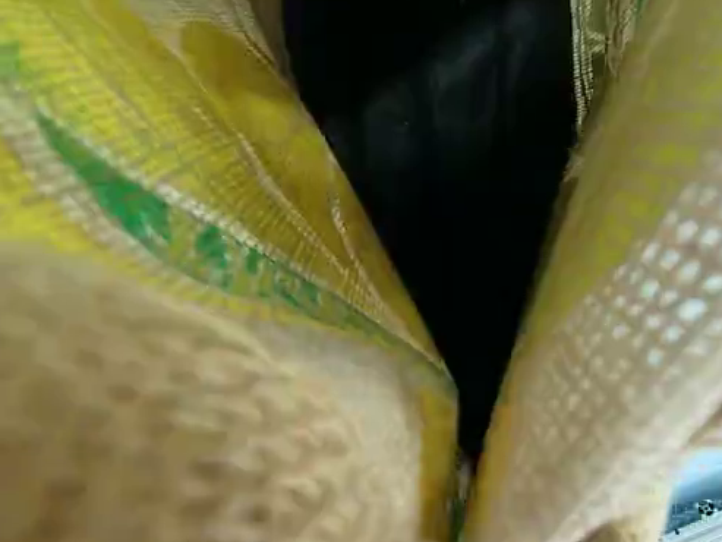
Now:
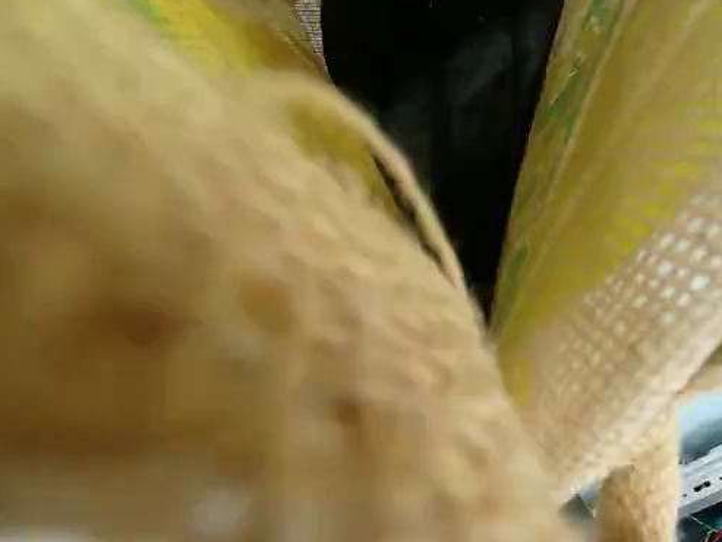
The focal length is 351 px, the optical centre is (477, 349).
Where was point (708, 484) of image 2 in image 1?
out of view
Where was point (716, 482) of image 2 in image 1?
out of view
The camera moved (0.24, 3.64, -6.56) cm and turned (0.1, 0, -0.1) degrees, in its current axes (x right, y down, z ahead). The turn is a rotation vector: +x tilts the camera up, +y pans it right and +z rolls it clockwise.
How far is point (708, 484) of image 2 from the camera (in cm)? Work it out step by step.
Same point in image 1: out of view, so can't triangulate
Depth ≈ 45.0 cm
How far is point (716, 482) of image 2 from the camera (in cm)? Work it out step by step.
Same point in image 1: out of view, so can't triangulate
Depth ≈ 44.5 cm
